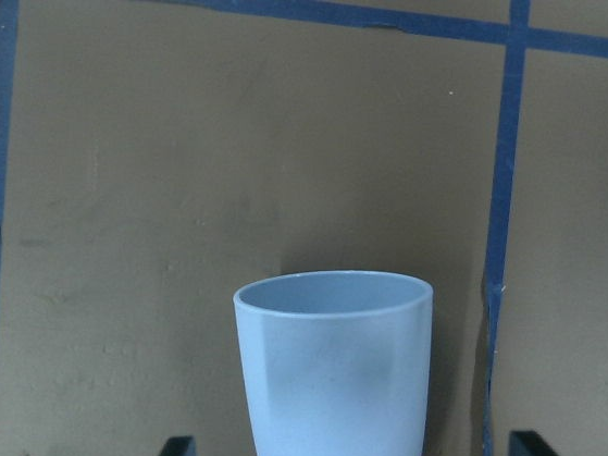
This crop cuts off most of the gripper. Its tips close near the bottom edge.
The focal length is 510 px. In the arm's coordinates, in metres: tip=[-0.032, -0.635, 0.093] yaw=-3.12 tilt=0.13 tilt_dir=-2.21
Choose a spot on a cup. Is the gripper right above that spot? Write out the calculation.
Cup: at (334, 342)
Going straight down, the gripper lands at: (340, 426)
Gap right in the picture ≈ -0.002 m
Gap up in the picture ≈ 0.031 m
Picture right, in the arm's axes = (cos(yaw), sin(yaw)) = (cos(-3.12), sin(-3.12)) = (-1.000, -0.022)
Picture up, in the arm's axes = (-sin(yaw), cos(yaw)) = (0.022, -1.000)
Move = gap right * picture right + gap up * picture up = -0.002 * (-1.000, -0.022) + 0.031 * (0.022, -1.000) = (0.003, -0.031) m
New position = tip + move = (-0.032, -0.635) + (0.003, -0.031) = (-0.029, -0.666) m
Length of the move = sqrt(0.003^2 + (-0.031)^2) = 0.031 m
Lined up (within 0.02 m)? 0.031 >= 0.02, so no
